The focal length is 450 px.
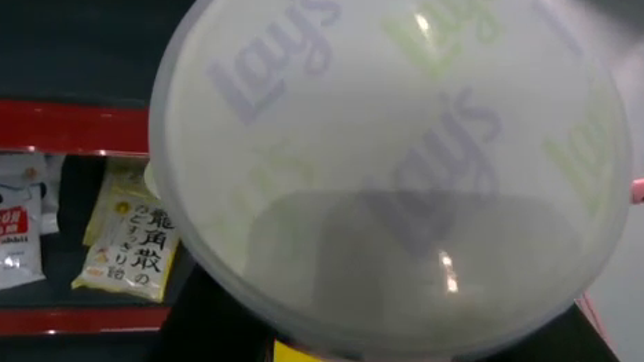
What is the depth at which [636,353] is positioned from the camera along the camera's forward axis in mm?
1390

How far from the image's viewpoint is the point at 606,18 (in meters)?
2.725

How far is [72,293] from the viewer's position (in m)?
0.630

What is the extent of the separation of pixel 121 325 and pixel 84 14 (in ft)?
1.454

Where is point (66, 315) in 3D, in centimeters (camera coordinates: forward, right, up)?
(62.7, -35.6, -18.8)

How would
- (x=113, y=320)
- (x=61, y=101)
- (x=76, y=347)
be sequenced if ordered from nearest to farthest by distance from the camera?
(x=61, y=101) → (x=113, y=320) → (x=76, y=347)

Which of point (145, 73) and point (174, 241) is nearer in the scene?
point (145, 73)

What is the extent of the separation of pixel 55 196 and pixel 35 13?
1.274 feet

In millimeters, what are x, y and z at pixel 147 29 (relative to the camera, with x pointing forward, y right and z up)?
(385, -151, 131)

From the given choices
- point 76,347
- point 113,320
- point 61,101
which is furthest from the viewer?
point 76,347

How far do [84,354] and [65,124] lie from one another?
77.8 cm

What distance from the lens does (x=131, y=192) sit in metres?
0.706

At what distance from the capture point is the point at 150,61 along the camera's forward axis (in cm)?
36.0

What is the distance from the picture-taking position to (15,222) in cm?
63.5

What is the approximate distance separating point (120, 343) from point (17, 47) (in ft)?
2.494

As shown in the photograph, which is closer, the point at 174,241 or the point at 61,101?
the point at 61,101

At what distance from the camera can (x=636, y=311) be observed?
147.7 centimetres

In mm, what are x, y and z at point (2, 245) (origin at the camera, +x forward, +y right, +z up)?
(623, -445, -90)

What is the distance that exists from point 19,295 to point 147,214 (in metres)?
0.196

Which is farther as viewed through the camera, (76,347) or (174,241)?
(76,347)

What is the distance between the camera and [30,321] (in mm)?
624

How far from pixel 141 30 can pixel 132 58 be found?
38 mm

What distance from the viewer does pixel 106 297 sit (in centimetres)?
63.3
